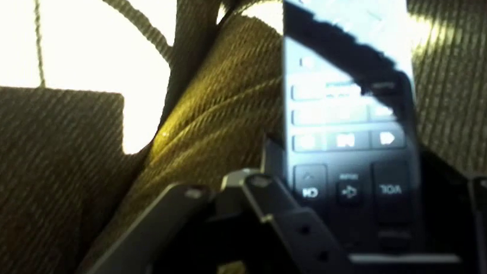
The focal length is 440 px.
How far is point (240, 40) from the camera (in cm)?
25.0
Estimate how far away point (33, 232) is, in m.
0.196
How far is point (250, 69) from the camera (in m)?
0.226
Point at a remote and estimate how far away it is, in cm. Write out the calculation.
Location: (351, 140)
Edges: (284, 77), (412, 72)
Size in the image = √((412 - 284)² + (77 - 72)²) = 128 px
Actual size ≈ 4.3 cm
Depth = focal length × actual size / size in the image = 440 × 4.3 / 128 = 14.8 cm
